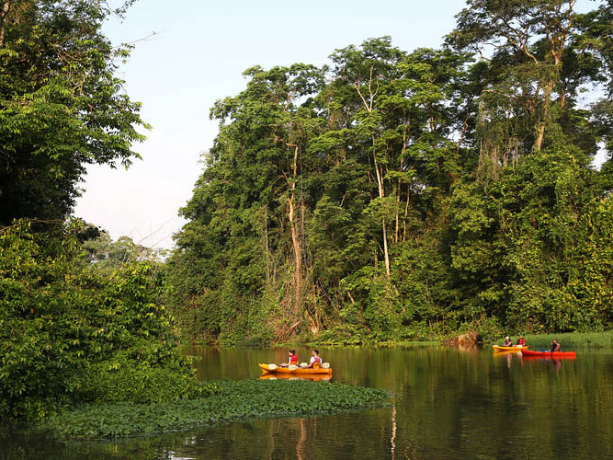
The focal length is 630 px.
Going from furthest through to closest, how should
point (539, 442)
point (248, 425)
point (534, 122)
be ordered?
point (534, 122) → point (248, 425) → point (539, 442)

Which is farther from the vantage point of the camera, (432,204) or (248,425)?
(432,204)

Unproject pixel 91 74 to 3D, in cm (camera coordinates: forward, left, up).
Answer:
(1871, 637, 459)

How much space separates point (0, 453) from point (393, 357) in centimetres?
2294

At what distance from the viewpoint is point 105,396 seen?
49.9 ft

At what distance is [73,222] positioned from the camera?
60.3 feet

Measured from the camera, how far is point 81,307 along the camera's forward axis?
635 inches

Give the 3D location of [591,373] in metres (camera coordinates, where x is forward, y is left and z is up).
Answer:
(21.02, -9.38, -4.74)

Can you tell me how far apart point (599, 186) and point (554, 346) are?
14.4 m

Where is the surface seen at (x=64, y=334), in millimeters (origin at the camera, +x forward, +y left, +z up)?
(15506, 5940, -2563)

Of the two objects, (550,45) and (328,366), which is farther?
(550,45)

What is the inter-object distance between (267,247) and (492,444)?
38.9m

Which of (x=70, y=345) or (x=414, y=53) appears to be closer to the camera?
(x=70, y=345)

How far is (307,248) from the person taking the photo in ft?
158

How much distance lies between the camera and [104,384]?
50.0 ft

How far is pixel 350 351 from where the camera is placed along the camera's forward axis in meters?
37.5

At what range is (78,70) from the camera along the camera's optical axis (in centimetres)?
1852

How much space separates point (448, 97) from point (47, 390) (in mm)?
38808

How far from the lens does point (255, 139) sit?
50.4 meters

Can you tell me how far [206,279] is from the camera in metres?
57.8

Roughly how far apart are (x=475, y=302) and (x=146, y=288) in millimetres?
29004

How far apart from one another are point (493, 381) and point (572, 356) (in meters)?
9.41

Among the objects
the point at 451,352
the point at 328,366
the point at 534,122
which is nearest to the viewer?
the point at 328,366
